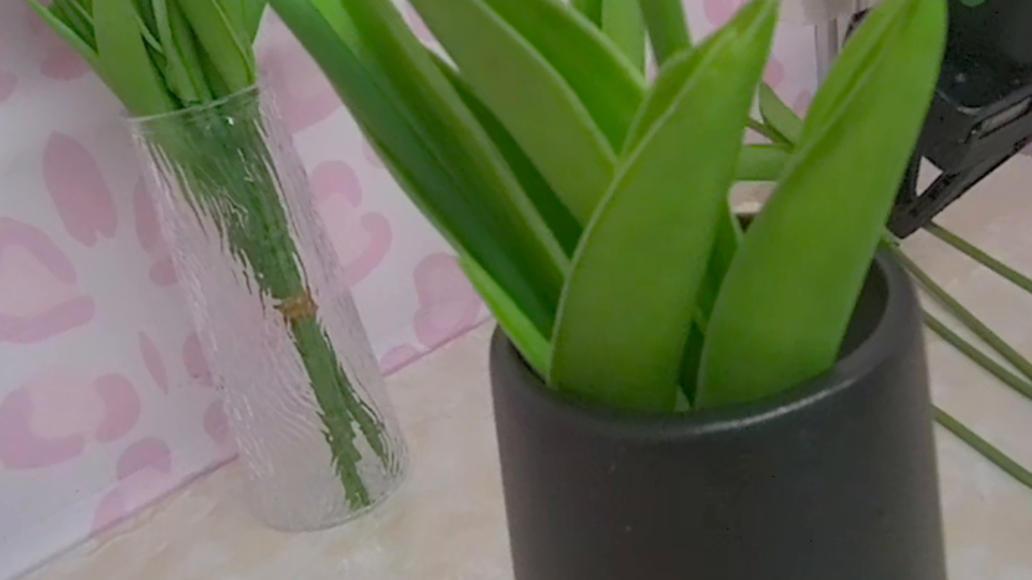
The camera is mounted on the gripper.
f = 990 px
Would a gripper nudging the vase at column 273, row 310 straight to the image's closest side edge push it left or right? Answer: Left.
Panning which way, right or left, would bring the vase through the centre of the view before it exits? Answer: Left.
